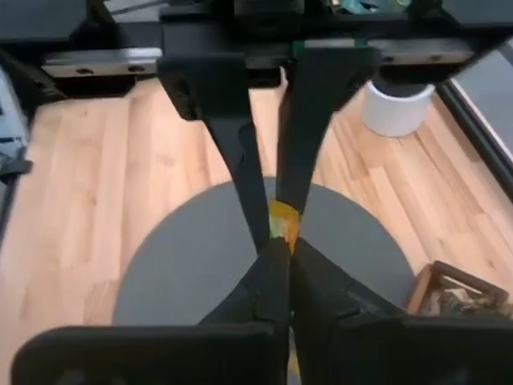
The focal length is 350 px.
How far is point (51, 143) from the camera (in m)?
0.634
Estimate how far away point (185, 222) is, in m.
0.496
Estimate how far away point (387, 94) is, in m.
0.477
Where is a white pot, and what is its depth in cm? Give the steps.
Pixel: (392, 113)
Edges: (362, 109), (424, 111)
Size in the image = √((424 - 362)² + (111 - 109)²) = 62 px
True size ≈ 8.5 cm
Depth = focal length × true size / size in the image = 350 × 8.5 / 62 = 48.0 cm
